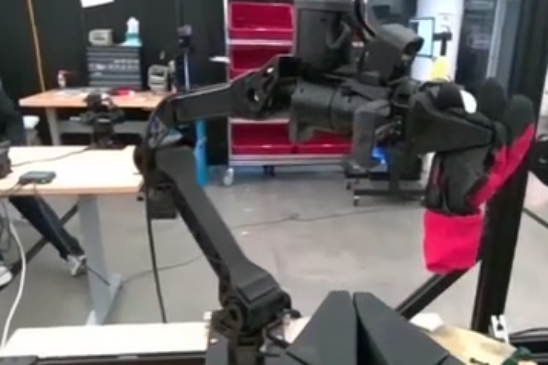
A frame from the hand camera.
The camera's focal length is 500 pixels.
The red glove at x=468, y=172 won't move. To reach it, does the red cuff at x=452, y=230 go up or down in the image? Answer in JSON.
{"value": "up"}
Picture the camera frozen in place: which way must the red cuff at x=452, y=230 move to reach the horizontal centre of the image? Answer in JSON.
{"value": "left"}
Is the red cuff at x=452, y=230 narrower than 0.08 m or not? Answer in JSON.
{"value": true}
